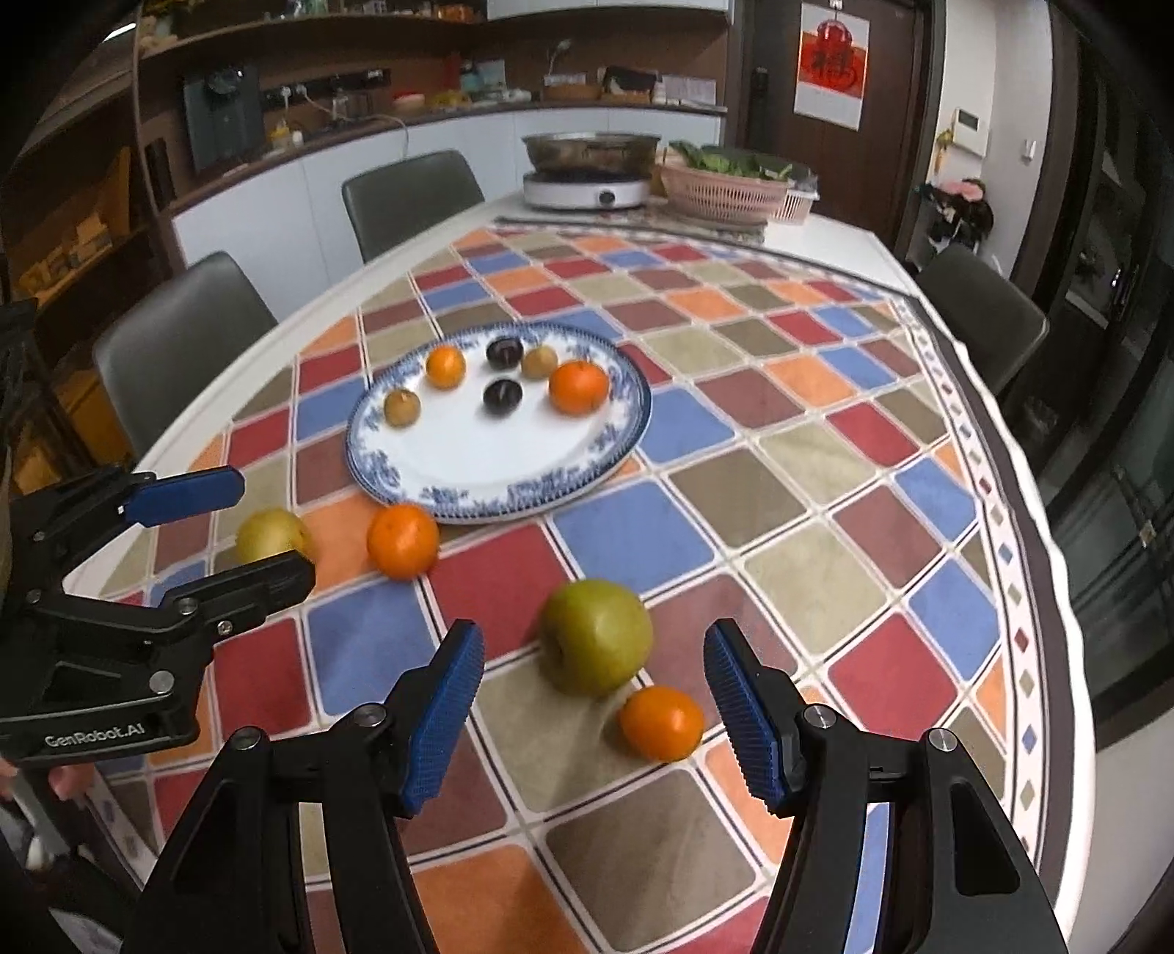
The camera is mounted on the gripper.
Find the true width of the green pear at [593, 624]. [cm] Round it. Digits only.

5

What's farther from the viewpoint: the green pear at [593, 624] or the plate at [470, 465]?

plate

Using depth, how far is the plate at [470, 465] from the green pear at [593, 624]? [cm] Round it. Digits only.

15

